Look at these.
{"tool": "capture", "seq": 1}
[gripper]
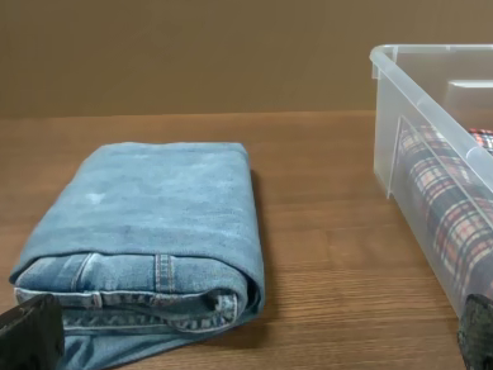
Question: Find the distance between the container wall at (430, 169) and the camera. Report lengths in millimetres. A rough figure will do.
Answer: about 308 mm

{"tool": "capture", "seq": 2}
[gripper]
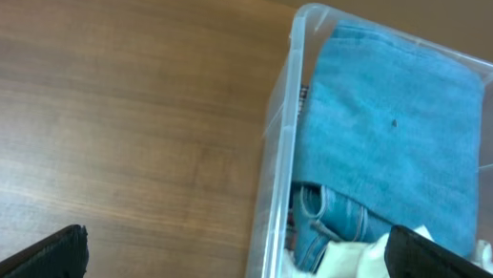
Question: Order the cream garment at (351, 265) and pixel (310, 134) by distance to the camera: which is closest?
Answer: the cream garment at (351, 265)

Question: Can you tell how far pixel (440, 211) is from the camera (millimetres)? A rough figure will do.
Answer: about 273 mm

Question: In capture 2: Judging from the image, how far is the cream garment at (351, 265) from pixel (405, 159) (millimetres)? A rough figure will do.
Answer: about 117 mm

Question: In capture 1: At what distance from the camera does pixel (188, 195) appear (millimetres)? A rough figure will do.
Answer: about 358 mm

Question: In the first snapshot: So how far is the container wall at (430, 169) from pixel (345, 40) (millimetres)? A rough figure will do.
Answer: about 314 mm

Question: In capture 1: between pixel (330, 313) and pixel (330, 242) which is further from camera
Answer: pixel (330, 242)

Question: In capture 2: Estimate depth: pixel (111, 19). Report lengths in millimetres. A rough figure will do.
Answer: about 411 mm

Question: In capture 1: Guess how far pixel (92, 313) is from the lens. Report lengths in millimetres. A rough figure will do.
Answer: about 272 mm

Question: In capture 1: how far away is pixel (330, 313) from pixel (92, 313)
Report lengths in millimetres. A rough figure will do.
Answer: about 163 mm

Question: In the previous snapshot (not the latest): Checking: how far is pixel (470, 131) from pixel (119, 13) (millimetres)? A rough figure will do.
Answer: about 454 mm

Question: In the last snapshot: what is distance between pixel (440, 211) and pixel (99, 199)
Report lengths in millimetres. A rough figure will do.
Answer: about 323 mm

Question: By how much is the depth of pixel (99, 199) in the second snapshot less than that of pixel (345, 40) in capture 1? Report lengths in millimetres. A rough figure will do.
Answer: 245 mm

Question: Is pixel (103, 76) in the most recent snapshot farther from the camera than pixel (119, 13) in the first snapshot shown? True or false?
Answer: false

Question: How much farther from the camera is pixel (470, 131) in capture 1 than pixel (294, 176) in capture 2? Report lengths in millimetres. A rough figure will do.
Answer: 146 mm

